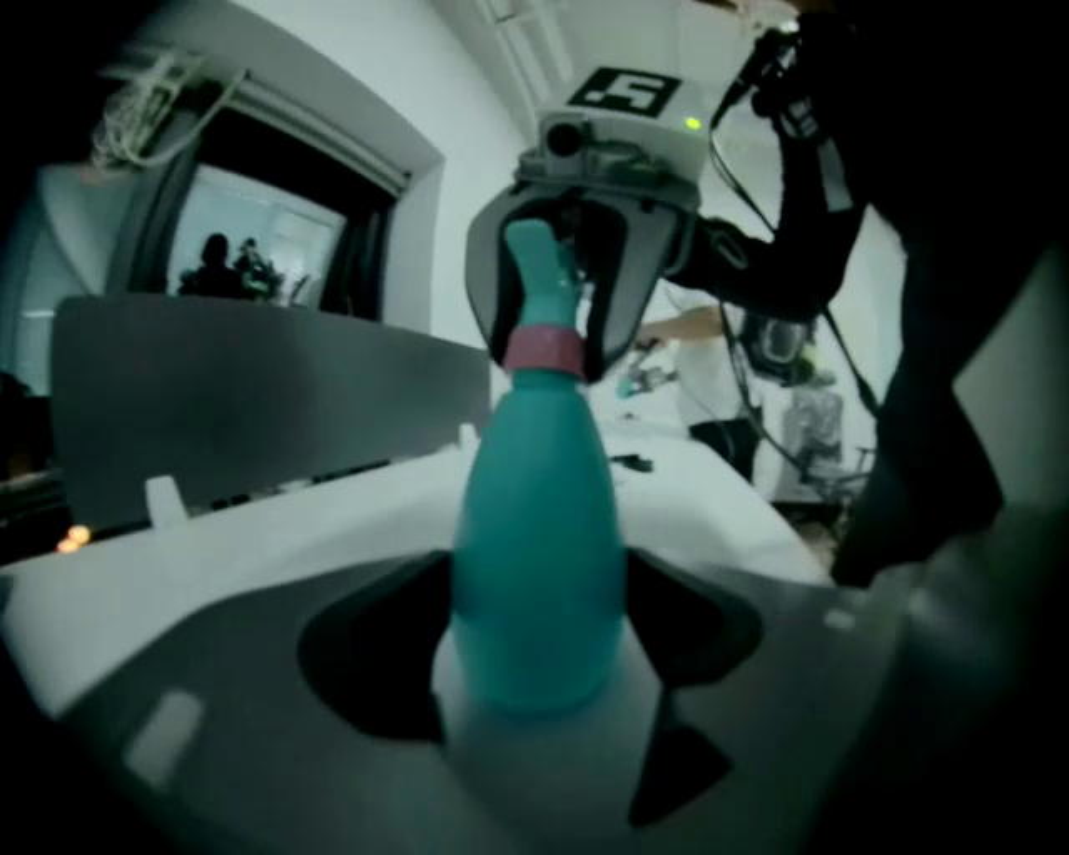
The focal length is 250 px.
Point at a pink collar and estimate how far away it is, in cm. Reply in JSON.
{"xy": [547, 351], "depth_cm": 8.0}
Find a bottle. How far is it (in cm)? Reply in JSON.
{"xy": [537, 550], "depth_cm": 7.5}
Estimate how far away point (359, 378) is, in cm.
34.9
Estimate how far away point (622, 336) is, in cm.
8.3
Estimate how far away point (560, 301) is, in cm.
8.4
